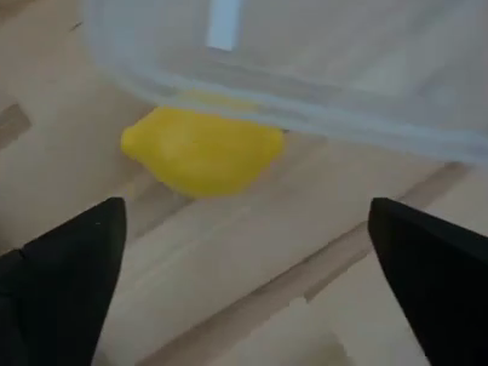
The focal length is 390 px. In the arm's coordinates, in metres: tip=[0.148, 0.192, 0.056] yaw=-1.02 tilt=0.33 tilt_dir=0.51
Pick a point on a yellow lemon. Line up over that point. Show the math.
Yellow lemon: at (202, 150)
Spot straight below the gripper: (238, 195)
Offset right in the picture: about -0.014 m
Offset up in the picture: about 0.019 m
Picture right, in the arm's axes = (cos(yaw), sin(yaw)) = (cos(-1.02), sin(-1.02)) = (0.523, -0.852)
Picture up, in the arm's axes = (-sin(yaw), cos(yaw)) = (0.852, 0.523)
Move = offset right * picture right + offset up * picture up = -0.014 * (0.523, -0.852) + 0.019 * (0.852, 0.523) = (0.009, 0.022) m
Goal = tip + move = (0.148, 0.192) + (0.009, 0.022) = (0.157, 0.214) m
Distance to move = sqrt(0.009^2 + 0.022^2) = 0.024 m
Lined up to begin with (within 0.02 m)? 0.024 >= 0.02, so no
